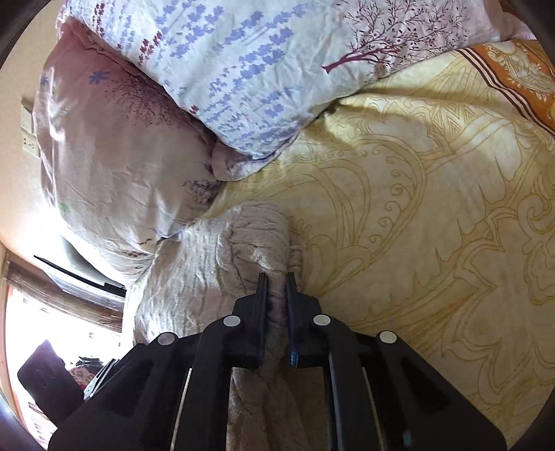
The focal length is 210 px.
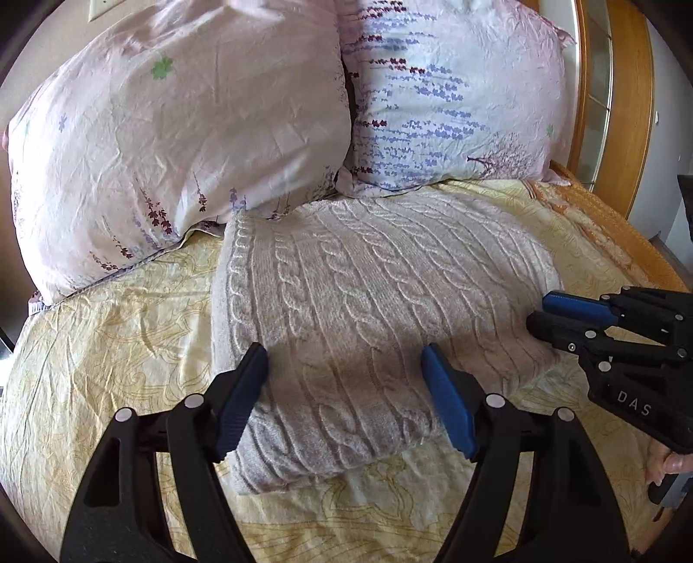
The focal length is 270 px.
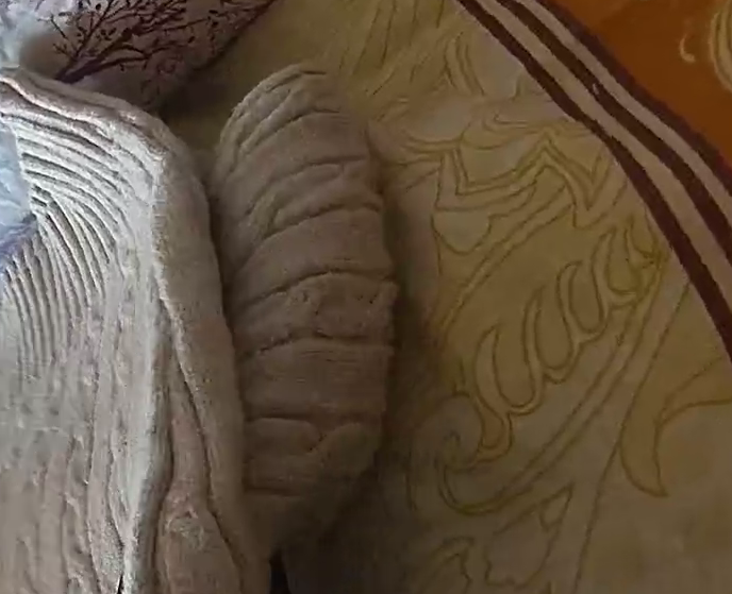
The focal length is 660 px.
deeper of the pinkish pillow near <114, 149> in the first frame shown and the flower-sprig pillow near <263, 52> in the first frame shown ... the pinkish pillow
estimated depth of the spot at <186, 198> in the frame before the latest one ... 23 cm
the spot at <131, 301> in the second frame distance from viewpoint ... 22 cm
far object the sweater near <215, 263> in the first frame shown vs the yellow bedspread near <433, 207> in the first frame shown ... the sweater
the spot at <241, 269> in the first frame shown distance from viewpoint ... 13 cm
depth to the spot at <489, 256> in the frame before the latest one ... 15 cm
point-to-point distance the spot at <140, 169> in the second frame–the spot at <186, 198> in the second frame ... 6 cm
